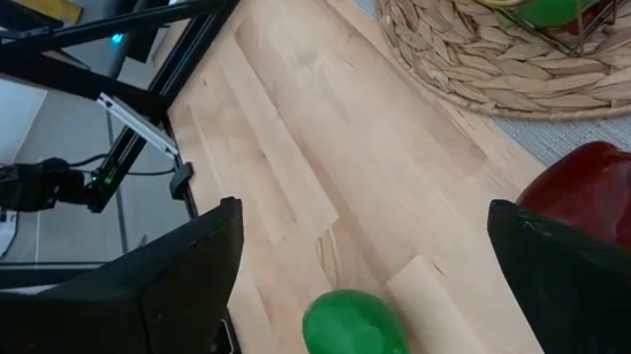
Lateral shift needed to align the end effector with the dark red pepper @ (601, 192) (cm)? Answer in JSON. Positive means right.
Answer:
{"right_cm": 12.6}
Along the line the hand is pointing, how far ahead of the fingertips does the dark red pepper @ (601, 192) lie (cm)? Answer in JSON.
Answer:
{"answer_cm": 7.5}
